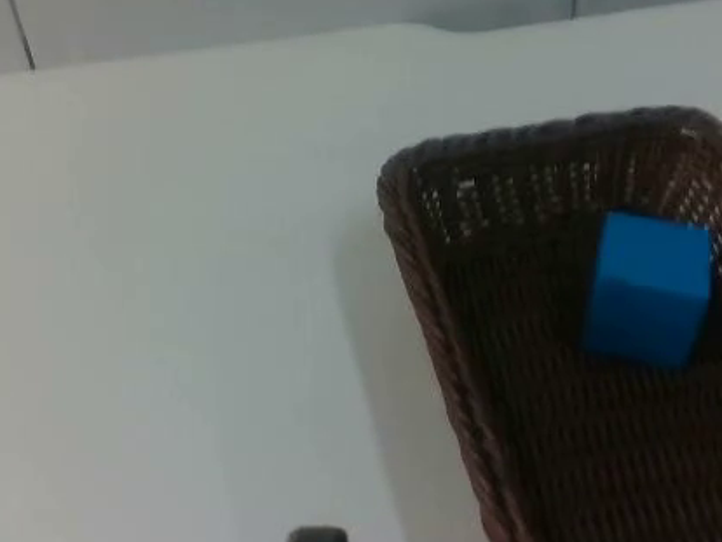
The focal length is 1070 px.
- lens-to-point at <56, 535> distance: 47.9 centimetres
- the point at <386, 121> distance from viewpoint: 70.7 centimetres
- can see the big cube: yep
